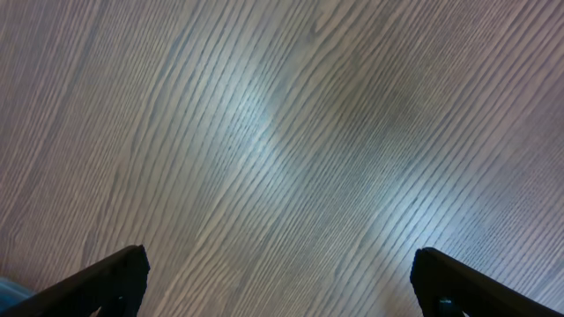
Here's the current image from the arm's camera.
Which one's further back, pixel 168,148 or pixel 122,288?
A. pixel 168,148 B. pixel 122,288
A
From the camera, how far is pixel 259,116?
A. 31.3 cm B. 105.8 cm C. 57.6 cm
A
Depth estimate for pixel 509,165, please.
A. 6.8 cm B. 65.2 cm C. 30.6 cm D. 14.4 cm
C
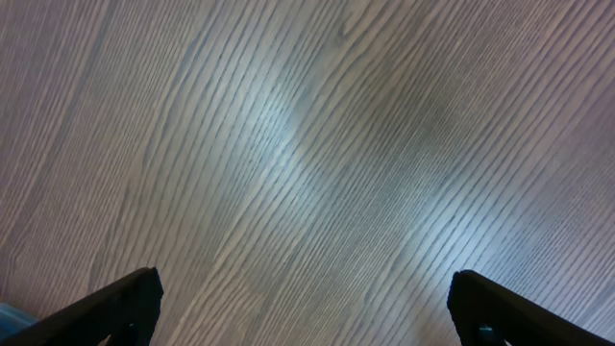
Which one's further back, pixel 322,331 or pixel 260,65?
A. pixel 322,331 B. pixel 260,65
A
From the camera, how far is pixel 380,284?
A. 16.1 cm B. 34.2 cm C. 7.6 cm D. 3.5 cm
B
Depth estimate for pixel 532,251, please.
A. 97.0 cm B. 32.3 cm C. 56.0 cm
B
